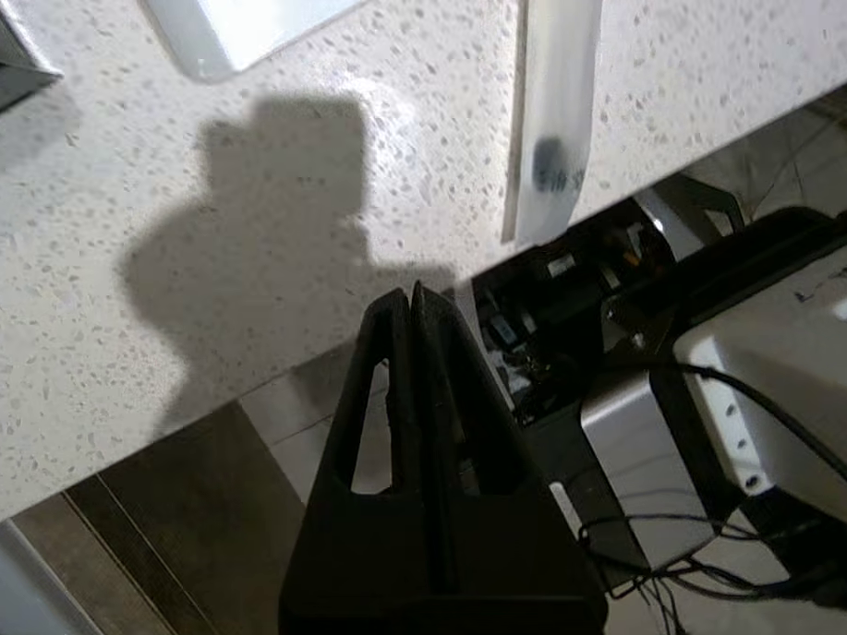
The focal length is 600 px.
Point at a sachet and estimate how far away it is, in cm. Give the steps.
Location: (552, 121)
Edges: (513, 121), (591, 127)
Size in the image = sqrt((591 - 513)^2 + (127 - 121)^2) = 78 px
Real size ≈ 3.6 cm
Distance = focal length * real size / size in the image = 600 * 3.6 / 78 = 27.7 cm
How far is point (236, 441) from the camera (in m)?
1.210
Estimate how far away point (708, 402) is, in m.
0.401
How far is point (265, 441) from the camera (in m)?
1.364
